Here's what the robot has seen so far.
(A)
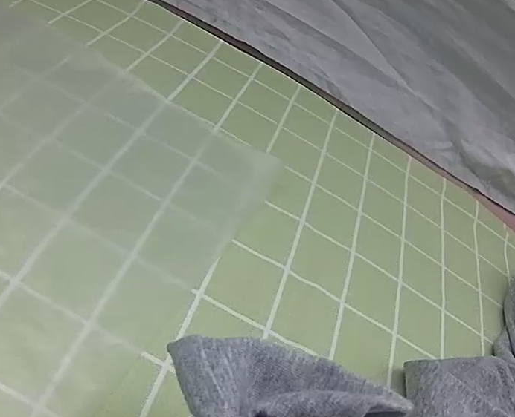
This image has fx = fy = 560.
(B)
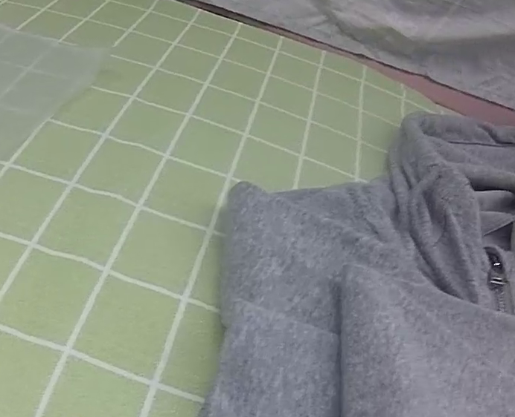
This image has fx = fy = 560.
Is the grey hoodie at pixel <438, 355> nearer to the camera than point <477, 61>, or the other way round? the grey hoodie at pixel <438, 355>
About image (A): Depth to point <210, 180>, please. 332 millimetres
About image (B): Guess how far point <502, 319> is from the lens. 257 millimetres
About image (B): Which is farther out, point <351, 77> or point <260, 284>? point <351, 77>
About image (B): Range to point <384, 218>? 288 millimetres
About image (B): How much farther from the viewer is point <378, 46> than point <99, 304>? 250 millimetres
